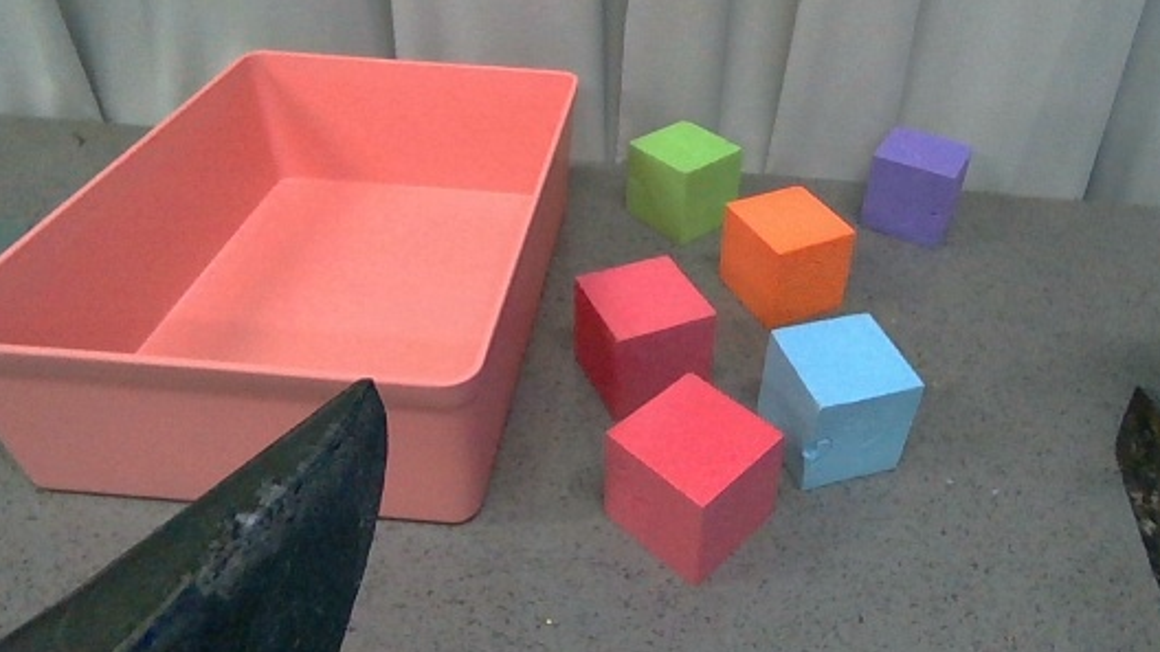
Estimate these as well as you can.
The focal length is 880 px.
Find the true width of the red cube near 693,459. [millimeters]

84 mm or so.

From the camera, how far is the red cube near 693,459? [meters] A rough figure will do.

0.39 m.

